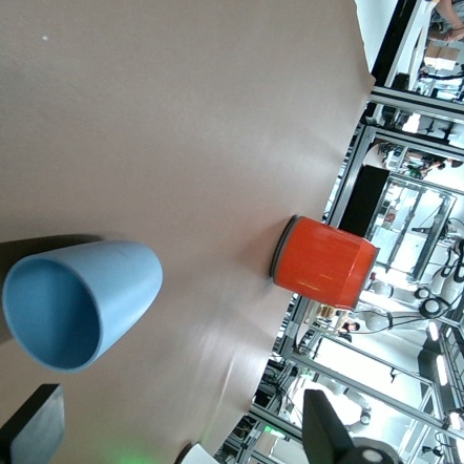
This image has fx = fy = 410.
the cup at pixel <83, 302> horizontal offset from tool tip (centimetres; count left as positive) = 8.8
Gripper-view vertical move to the cup at pixel <83, 302> = up
forward gap from fingertips along the approach axis to the cup at pixel <83, 302> (centimetres) = 15.4
